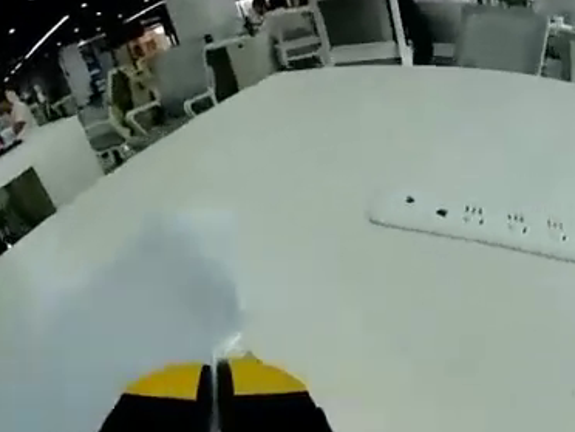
Given the papers located at (136, 304) and the white table located at (461, 350), return the one closer to the camera. Going with the white table.
Along the viewing direction, how far away is point (144, 202) (centimeters)? A rough figure will do. The camera is 39 cm from point (144, 202).
What depth does the camera see point (189, 197) at (centimeters)? A rough figure will do. Approximately 37 cm.
Tell which is farther away: point (33, 183) or point (133, 352). It's point (33, 183).
Now find how far the white table located at (461, 350) is from the papers located at (136, 304). In centimeters, please. A rough figure will do. I get 24 cm.
